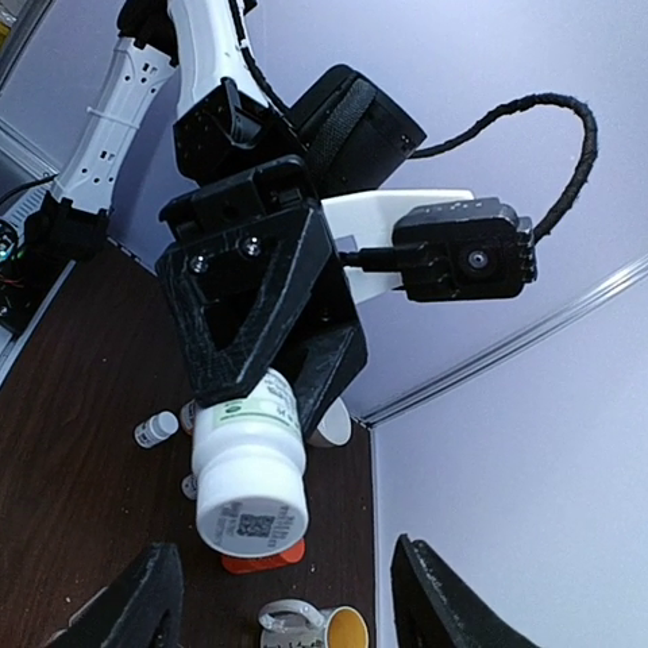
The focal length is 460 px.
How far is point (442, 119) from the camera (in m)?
0.59
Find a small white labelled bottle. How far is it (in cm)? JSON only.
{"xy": [247, 439], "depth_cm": 10.4}
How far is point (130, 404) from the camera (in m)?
0.58
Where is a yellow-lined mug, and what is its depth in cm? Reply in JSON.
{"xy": [294, 624], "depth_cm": 49.2}
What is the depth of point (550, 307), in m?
0.80
